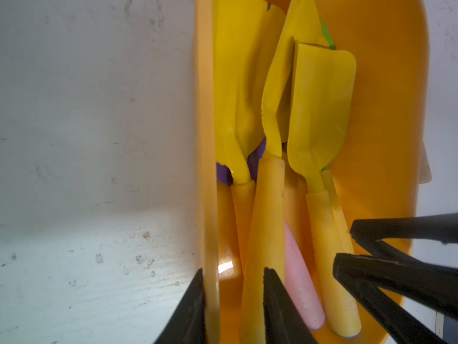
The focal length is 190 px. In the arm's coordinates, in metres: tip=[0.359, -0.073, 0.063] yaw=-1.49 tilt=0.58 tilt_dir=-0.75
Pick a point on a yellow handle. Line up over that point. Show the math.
Yellow handle: pixel (266, 238)
Spot straight below the gripper: (208, 234)
Error right in the image ≈ 0.027 m
Error up in the image ≈ 0.008 m, ignoring height (the point only appears below the landing spot because of the viewpoint)
Image right, in the arm's axes = (cos(yaw), sin(yaw)) = (cos(-1.49), sin(-1.49)) = (0.081, -0.997)
Image up, in the arm's axes = (-sin(yaw), cos(yaw)) = (0.997, 0.081)
Move = error right × image right + error up × image up = 0.027 × (0.081, -0.997) + 0.008 × (0.997, 0.081) = (0.010, -0.026) m
Target = tip + move = (0.359, -0.073) + (0.010, -0.026) = (0.369, -0.099) m
Length of the move = √(0.010² + (-0.026)²) = 0.028 m
Lined up to begin with (within 0.02 m)? 0.028 ≥ 0.02, so no
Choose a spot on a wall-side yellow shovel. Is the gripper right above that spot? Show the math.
Wall-side yellow shovel: pixel (323, 79)
Spot straight below the gripper: (208, 234)
Error right in the image ≈ 0.081 m
Error up in the image ≈ 0.109 m
Image right, in the arm's axes = (cos(yaw), sin(yaw)) = (cos(-1.49), sin(-1.49)) = (0.081, -0.997)
Image up, in the arm's axes = (-sin(yaw), cos(yaw)) = (0.997, 0.081)
Move = error right × image right + error up × image up = 0.081 × (0.081, -0.997) + 0.109 × (0.997, 0.081) = (0.115, -0.072) m
Target = tip + move = (0.359, -0.073) + (0.115, -0.072) = (0.474, -0.145) m
Length of the move = √(0.115² + (-0.072)²) = 0.136 m
Lined up (within 0.02 m)? 0.136 ≥ 0.02, so no
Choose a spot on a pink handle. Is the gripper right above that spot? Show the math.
Pink handle: pixel (298, 283)
Spot straight below the gripper: (208, 234)
Error right in the image ≈ 0.061 m
Error up in the image ≈ -0.035 m
Image right, in the arm's axes = (cos(yaw), sin(yaw)) = (cos(-1.49), sin(-1.49)) = (0.081, -0.997)
Image up, in the arm's axes = (-sin(yaw), cos(yaw)) = (0.997, 0.081)
Move = error right × image right + error up × image up = 0.061 × (0.081, -0.997) + (-0.035) × (0.997, 0.081) = (-0.030, -0.064) m
Target = tip + move = (0.359, -0.073) + (-0.030, -0.064) = (0.329, -0.137) m
Length of the move = √((-0.030)² + (-0.064)²) = 0.071 m
Lined up (within 0.02 m)? 0.071 ≥ 0.02, so no
